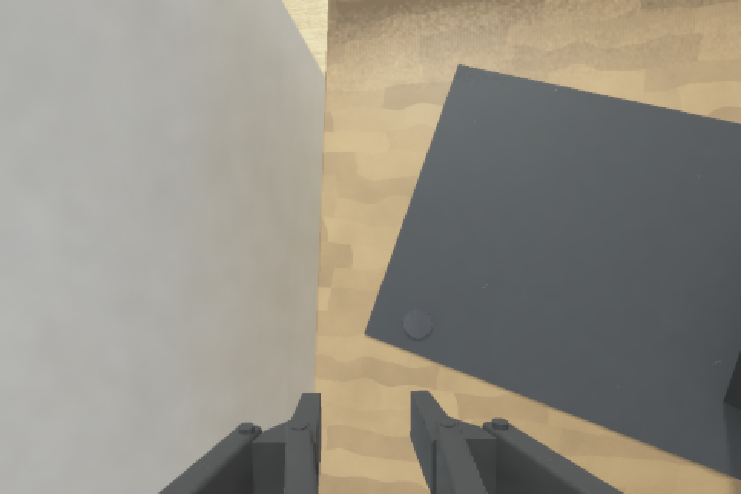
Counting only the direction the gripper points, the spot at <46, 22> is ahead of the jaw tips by 7.3 inches.
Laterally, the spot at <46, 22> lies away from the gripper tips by 8.7 inches to the left.
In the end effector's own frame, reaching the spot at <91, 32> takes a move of 8.2 inches to the left, 8.8 inches up and 8.9 inches forward.
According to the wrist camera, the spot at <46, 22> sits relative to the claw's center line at 8.4 inches up.
